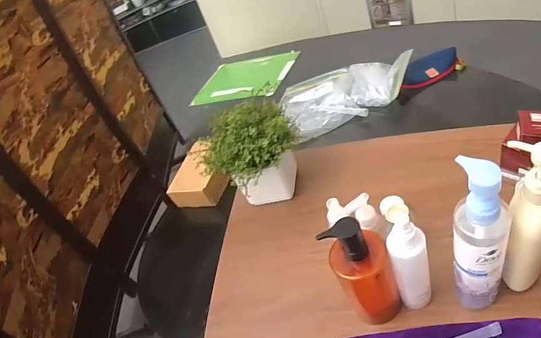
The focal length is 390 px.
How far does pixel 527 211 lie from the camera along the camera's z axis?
0.331 meters

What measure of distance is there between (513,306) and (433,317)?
11.2 centimetres

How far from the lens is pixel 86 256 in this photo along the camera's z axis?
1.336 metres

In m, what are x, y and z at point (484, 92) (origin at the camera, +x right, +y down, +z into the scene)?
(0.469, -0.192, 0.774)

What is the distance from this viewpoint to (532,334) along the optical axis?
14.37 inches

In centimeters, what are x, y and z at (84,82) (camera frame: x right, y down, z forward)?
(-75.8, -35.6, 138.1)

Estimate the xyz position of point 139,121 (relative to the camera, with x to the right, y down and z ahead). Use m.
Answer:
(-0.616, -0.233, 1.713)

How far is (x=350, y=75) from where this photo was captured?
0.935 meters

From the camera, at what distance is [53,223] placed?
122.2 cm

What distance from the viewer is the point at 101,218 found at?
4.686ft

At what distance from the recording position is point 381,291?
17.22 inches

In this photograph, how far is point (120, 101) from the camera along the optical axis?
5.244ft

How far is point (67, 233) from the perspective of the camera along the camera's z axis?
4.170ft
